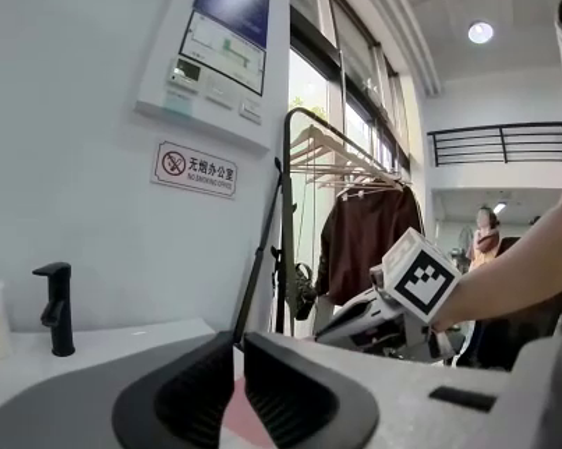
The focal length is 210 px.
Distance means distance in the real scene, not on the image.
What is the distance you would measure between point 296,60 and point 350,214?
1.355 m

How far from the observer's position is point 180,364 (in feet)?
0.214

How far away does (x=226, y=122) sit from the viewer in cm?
56.0

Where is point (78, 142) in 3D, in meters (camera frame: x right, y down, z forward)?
(-0.439, -0.192, 0.319)

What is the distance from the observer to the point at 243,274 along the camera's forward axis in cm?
67.2

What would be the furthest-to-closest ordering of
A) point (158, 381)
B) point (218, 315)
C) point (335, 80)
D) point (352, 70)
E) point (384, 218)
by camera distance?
point (352, 70)
point (335, 80)
point (384, 218)
point (218, 315)
point (158, 381)

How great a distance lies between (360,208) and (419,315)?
1.122 m

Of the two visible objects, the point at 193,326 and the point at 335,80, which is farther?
the point at 335,80

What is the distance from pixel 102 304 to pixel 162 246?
0.209 meters

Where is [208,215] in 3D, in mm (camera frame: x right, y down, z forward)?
(-207, -27, 576)

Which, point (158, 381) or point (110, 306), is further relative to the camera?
point (110, 306)

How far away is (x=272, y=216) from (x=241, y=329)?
0.391 meters

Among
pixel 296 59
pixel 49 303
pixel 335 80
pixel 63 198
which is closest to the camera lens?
pixel 49 303

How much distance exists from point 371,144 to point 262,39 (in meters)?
2.180

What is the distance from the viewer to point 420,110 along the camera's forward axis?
4008 millimetres

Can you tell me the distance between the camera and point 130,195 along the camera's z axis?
417mm

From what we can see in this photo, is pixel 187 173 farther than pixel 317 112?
No

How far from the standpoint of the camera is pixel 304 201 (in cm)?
128.8

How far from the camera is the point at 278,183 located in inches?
28.12

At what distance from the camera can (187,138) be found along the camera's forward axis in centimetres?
52.2

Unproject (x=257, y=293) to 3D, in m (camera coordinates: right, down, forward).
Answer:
(-0.075, 0.233, 0.683)

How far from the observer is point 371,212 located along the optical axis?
1.201 m

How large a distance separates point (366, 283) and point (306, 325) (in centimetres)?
85.9
